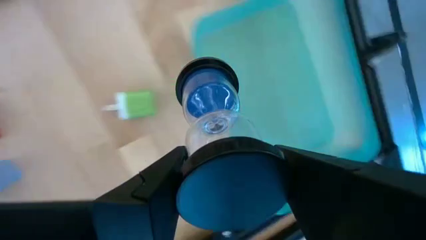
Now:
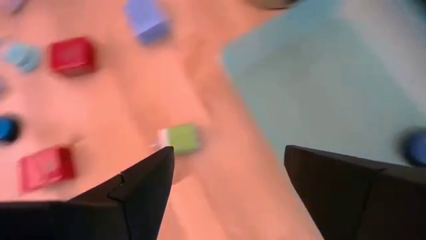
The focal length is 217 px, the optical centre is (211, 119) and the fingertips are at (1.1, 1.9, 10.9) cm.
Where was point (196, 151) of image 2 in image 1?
[152, 115]
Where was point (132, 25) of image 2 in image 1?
out of view
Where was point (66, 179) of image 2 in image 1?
out of view
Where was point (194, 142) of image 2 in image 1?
[153, 109]
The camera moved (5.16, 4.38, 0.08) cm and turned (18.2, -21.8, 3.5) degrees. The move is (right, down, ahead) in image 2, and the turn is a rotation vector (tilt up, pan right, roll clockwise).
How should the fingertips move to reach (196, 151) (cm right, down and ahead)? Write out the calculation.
Same point in image 1: (152, 115)
Lens distortion: small
Without the rotation = (152, 115) rotated by (-18.2, 21.8, -3.5) degrees = (238, 187)
Shift in x = 238 - 196 = 42 px
Pixels from centre = 238 - 211 = 27 px
Depth = (focal length * move right - pixels from centre * move ahead) / shift = (217 * 5.16 - 27 * 0.08) / 42 = (1119.72 - 2.16) / 42 = 1117.56 / 42 = 26.6 cm
Right of the camera = (x - centre x) * depth / focal length = (196 - 211) * 26.6 / 217 = -1.8 cm
Down from the camera = (y - centre y) * depth / focal length = (151 - 119) * 26.6 / 217 = 3.9 cm
Offset = (right, down, depth) - fingertips = (-1.8, 3.9, 26.6) - (1.1, 1.9, 10.9) = (-2.9, 2.0, 15.7) cm
Would closing now pinch that exact spot? no
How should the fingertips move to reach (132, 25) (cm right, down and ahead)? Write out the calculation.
Same point in image 1: out of view, so can't triangulate
Depth ≈ 29.0 cm
Right of the camera ≈ -10.8 cm
Down from the camera ≈ -12.6 cm
Offset = (right, down, depth) - fingertips = (-10.8, -12.6, 29.0) - (1.1, 1.9, 10.9) = (-11.9, -14.5, 18.1) cm
Would closing now pinch that exact spot? no
